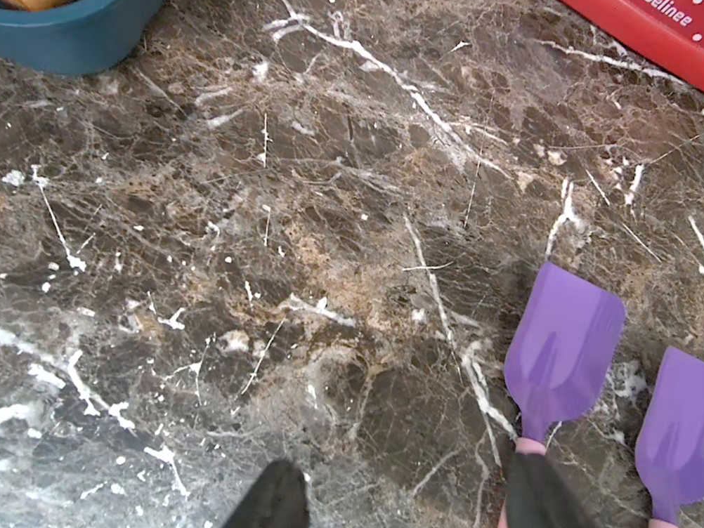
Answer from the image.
Question: From the camera's view, if the gripper moved a little leftward, would the space between it and the purple shovel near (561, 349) get smaller or larger?
Answer: larger

Question: Turned upside down by a half turn, would the image show the purple shovel in its left half?
Answer: yes

